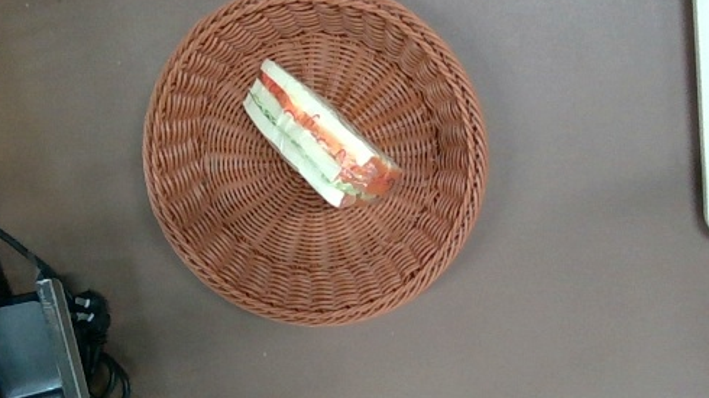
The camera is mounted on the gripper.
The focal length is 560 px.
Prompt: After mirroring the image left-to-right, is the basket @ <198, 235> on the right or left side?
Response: right

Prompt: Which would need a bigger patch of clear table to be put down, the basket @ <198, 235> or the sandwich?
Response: the basket

